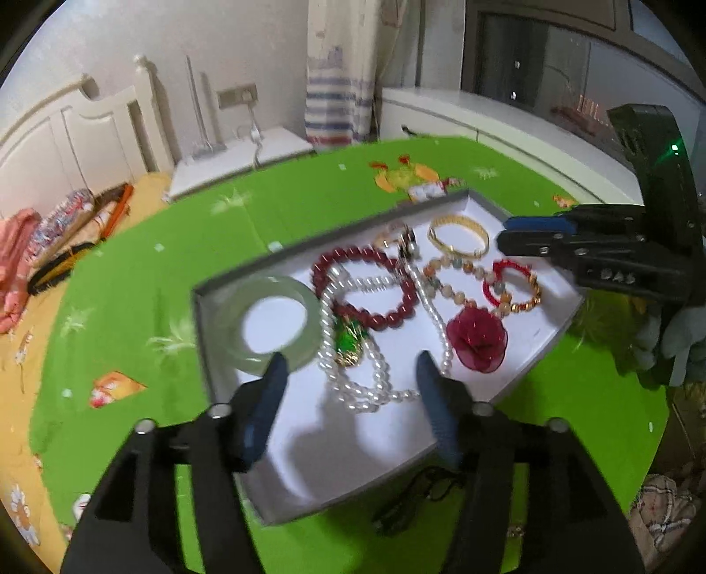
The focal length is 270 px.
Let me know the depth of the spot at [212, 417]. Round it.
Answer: roughly 3 inches
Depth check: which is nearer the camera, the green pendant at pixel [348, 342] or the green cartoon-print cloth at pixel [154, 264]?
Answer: the green pendant
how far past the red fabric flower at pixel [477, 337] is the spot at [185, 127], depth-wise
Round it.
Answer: roughly 27 inches
